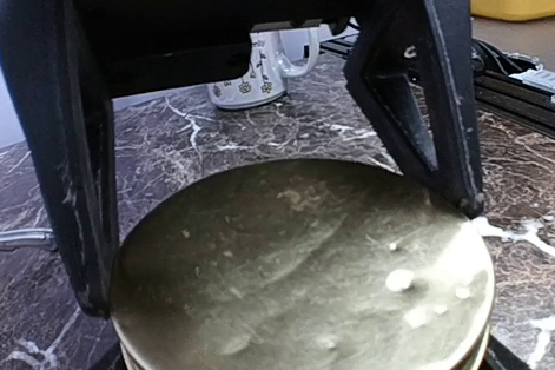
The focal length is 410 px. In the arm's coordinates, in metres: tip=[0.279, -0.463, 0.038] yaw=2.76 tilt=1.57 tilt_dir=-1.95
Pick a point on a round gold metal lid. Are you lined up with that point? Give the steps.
Round gold metal lid: at (298, 288)
Spot straight below the gripper: (306, 351)
Gap right in the picture ≈ 0.002 m
Gap up in the picture ≈ -0.009 m (measured parallel to the ground, though from here the point appears above the landing spot)
Picture right, in the arm's axes = (cos(yaw), sin(yaw)) = (cos(2.76), sin(2.76)) = (-0.928, 0.372)
Picture up, in the arm's axes = (-sin(yaw), cos(yaw)) = (-0.372, -0.928)
Move = gap right * picture right + gap up * picture up = 0.002 * (-0.928, 0.372) + (-0.009) * (-0.372, -0.928) = (0.001, 0.009) m
Goal = tip + move = (0.279, -0.463) + (0.001, 0.009) = (0.280, -0.454) m
Length of the move = sqrt(0.001^2 + 0.009^2) = 0.009 m
Lined up (within 0.02 m)? 0.009 < 0.02, so yes
